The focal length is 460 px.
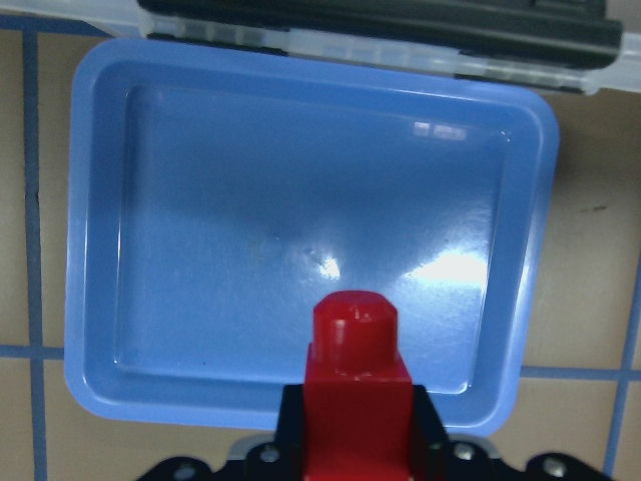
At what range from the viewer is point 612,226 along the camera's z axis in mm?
368

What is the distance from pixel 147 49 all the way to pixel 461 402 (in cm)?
34.3

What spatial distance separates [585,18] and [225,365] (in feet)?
1.031

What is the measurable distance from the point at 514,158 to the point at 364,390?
0.268 metres

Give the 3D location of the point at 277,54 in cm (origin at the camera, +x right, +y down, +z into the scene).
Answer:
(-1.9, -7.4, 18.5)

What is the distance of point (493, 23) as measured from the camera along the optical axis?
0.172 meters

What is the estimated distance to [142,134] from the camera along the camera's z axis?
1.090 ft

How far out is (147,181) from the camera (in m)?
0.337

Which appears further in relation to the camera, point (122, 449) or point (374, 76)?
point (122, 449)

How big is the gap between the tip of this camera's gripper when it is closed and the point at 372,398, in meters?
0.023

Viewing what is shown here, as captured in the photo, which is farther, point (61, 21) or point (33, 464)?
point (33, 464)

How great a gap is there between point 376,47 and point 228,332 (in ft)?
0.818

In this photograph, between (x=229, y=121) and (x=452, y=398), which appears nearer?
(x=229, y=121)

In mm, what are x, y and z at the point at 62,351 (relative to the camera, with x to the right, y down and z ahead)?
(-200, 85, 353)

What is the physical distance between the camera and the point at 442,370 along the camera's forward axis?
1.224 feet

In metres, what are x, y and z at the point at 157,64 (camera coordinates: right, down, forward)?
(-0.110, -0.116, 0.305)

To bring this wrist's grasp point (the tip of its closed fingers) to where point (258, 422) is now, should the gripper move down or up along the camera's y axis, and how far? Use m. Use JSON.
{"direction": "down", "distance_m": 0.077}

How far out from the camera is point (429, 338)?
36.9 cm

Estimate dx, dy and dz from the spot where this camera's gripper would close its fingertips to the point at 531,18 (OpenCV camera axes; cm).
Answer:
(6.5, -14.1, 1.2)

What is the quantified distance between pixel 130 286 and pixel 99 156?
97 millimetres

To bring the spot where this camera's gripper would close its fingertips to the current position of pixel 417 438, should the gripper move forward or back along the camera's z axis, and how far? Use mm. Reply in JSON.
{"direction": "back", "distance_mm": 29}

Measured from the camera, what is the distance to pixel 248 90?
32.8 centimetres

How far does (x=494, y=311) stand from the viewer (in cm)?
36.0

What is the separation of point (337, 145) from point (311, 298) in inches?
4.61

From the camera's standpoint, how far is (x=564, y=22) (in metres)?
0.172
